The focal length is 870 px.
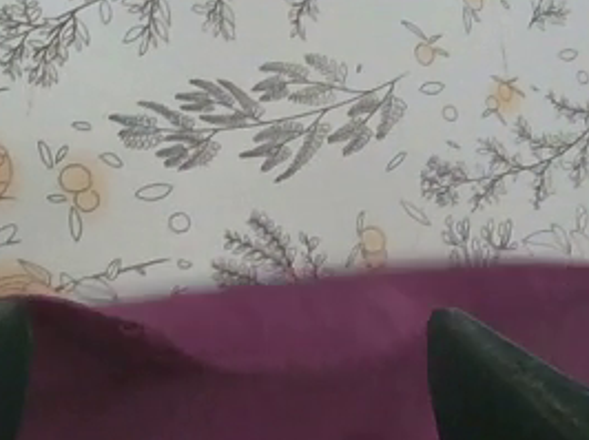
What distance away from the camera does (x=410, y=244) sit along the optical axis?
0.291 meters

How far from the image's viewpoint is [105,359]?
223 millimetres

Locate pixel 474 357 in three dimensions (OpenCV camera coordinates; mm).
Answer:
(25, 19, 124)

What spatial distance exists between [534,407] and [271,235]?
0.165 metres

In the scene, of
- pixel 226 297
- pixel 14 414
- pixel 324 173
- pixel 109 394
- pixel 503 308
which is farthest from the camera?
pixel 503 308

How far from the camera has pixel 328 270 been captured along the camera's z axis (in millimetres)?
271

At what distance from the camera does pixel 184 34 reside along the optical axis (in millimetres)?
255

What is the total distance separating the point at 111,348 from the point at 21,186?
0.048 metres

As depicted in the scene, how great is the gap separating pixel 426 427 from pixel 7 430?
0.561ft

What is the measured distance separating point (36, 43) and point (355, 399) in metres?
0.139

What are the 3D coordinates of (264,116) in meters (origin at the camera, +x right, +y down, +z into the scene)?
(-0.009, -0.032, 0.267)

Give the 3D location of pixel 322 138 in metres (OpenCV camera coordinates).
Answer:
(0.008, -0.026, 0.277)

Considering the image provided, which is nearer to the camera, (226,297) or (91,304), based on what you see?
(91,304)

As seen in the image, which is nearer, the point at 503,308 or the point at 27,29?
the point at 27,29

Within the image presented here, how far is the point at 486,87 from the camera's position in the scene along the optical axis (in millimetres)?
325

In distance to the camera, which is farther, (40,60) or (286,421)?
(286,421)

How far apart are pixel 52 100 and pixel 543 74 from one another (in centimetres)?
20.0

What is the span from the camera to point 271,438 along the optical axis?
0.814 feet

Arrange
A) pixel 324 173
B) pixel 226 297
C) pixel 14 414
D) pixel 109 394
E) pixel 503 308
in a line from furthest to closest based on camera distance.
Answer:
pixel 503 308, pixel 324 173, pixel 226 297, pixel 109 394, pixel 14 414

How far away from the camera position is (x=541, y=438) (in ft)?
0.319

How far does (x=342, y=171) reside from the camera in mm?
280

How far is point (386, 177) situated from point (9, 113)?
126mm

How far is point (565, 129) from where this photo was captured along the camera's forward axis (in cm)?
34.7
